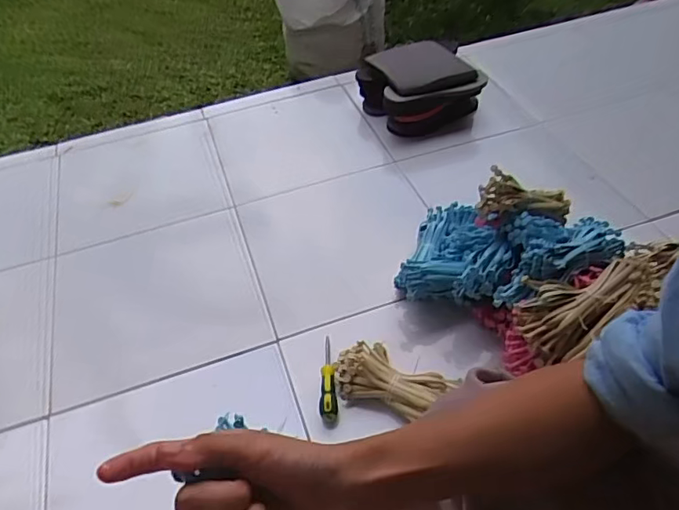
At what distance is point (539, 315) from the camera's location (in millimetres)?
772

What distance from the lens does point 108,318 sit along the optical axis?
4.462 ft

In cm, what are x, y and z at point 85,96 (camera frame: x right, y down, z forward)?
(-91.2, -56.8, 195.4)

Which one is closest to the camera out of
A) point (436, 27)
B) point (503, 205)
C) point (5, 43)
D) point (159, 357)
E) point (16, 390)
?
point (503, 205)

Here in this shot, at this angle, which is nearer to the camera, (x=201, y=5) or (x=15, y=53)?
(x=15, y=53)

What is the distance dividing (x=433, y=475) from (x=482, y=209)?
62.6 centimetres

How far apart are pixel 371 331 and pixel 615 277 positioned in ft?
1.409

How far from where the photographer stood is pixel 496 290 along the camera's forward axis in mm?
831

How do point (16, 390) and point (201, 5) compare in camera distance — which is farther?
point (201, 5)

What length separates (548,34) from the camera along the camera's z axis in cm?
152.9

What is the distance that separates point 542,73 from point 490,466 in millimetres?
1266

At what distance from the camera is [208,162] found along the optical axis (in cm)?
136.2

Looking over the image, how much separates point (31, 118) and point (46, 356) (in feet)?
3.430

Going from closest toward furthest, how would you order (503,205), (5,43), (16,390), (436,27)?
1. (503,205)
2. (16,390)
3. (436,27)
4. (5,43)

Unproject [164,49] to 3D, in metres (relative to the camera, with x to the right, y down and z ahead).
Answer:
(-0.716, -0.838, 2.220)

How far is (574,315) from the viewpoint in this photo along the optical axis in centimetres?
75.2

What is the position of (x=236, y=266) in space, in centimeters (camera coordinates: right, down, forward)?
(-25.3, 2.8, 133.1)

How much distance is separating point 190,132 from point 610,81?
1064 millimetres

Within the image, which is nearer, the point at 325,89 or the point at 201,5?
the point at 325,89

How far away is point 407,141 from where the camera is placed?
1.277 meters

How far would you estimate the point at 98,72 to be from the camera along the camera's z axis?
6.789 ft

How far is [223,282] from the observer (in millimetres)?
1355

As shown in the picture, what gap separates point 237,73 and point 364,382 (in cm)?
162.3
